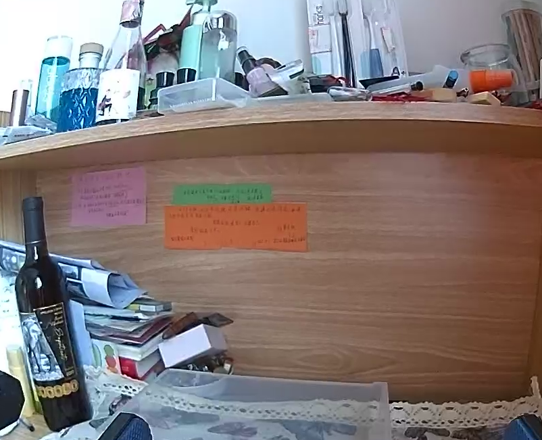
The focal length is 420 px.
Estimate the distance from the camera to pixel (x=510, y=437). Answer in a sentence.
It's about 0.085 metres away.

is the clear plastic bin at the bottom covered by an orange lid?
No, there's no orange lid on the clear bin.

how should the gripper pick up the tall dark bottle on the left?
Grip it firmly around the body from the side, keep it upright, and lift slowly so it doesn't knock the papers next to it.

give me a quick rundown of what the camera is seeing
A wooden desk unit with a cluttered upper shelf holding bottles, jars, clear plastic containers and small tools. Three handwritten notes, pink, green and orange, are stuck on the back panel. Below them are a dark bottle, a pile of papers and books, and a clear plastic bin with lace trim nearby.

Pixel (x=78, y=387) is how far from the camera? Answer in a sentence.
I'd estimate 0.464 metres.

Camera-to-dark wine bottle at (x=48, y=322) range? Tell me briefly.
About 0.439 metres from the camera.

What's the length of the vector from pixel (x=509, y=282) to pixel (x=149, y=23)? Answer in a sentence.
My estimate is 0.666 metres.

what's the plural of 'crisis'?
crises

